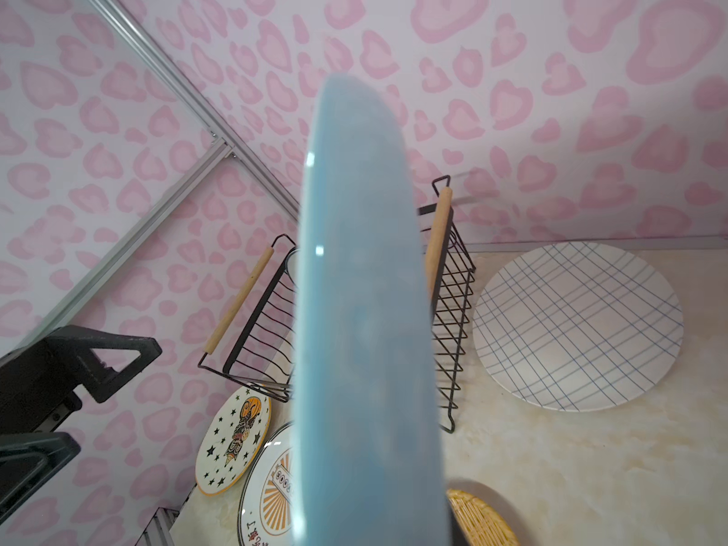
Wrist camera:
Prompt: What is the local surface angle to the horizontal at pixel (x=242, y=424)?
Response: 4°.

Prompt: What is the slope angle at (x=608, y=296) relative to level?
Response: 2°.

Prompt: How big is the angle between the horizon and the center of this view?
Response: 34°.

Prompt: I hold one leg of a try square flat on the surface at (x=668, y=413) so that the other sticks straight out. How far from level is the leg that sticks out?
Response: 90°.

